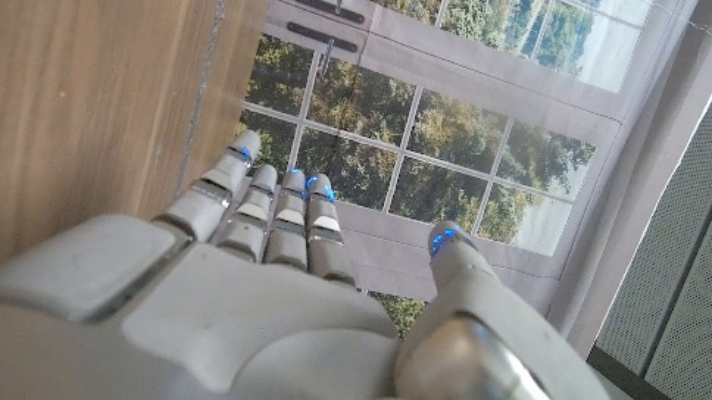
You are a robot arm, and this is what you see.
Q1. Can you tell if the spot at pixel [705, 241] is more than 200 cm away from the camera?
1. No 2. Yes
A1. 1

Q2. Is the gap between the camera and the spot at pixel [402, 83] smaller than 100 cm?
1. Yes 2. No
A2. 1

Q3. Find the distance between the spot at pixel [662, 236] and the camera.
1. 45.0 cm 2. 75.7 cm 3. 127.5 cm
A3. 3

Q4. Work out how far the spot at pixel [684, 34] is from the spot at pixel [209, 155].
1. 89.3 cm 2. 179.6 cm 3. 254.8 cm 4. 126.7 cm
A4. 1

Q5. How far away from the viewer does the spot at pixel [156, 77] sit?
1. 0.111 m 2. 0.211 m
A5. 2

